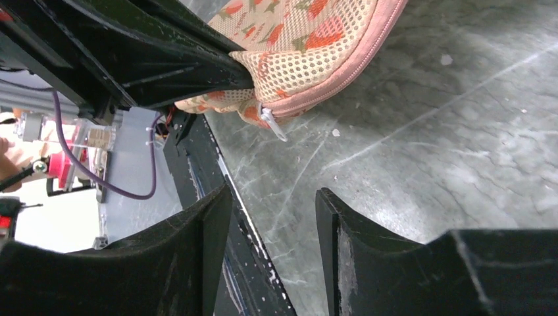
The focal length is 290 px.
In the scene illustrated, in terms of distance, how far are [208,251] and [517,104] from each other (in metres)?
0.175

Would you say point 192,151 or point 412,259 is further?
point 192,151

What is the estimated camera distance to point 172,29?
0.492 feet

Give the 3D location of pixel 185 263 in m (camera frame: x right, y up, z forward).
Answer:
(-0.027, -0.029, 0.078)

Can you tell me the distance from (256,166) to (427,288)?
11.08 inches

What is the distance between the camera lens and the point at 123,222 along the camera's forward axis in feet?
2.101

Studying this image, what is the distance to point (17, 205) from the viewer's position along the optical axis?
253.7cm

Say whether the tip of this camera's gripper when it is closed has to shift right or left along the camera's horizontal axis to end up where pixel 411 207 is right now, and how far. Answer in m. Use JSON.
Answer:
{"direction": "right", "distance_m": 0.090}

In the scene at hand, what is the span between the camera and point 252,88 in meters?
0.188

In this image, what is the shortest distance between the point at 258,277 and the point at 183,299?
22.6cm

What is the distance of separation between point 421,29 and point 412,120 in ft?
0.212

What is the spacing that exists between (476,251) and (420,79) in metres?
0.189

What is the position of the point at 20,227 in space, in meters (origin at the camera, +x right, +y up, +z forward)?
(-2.319, -0.621, 2.480)

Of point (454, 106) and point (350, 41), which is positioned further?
point (454, 106)

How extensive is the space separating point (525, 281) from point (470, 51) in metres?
0.187

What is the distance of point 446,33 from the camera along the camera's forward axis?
18.6cm

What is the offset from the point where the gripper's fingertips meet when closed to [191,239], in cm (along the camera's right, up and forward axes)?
(-2.1, -0.5, -6.6)

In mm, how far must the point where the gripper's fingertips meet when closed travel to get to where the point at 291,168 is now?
126

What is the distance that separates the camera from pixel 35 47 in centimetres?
12.8

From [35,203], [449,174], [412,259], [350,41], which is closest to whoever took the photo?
[412,259]

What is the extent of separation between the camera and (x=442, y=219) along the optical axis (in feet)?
0.570

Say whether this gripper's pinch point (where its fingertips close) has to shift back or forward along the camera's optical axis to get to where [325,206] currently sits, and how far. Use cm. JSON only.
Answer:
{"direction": "back", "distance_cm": 4.1}

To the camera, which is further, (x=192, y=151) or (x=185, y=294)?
(x=192, y=151)

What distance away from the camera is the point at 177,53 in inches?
6.30

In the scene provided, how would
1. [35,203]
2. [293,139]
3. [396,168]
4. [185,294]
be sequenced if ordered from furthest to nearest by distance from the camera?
[35,203]
[293,139]
[396,168]
[185,294]

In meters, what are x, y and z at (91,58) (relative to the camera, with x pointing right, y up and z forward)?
(-0.098, 0.050, 0.144)

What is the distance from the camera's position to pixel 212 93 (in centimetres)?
20.7
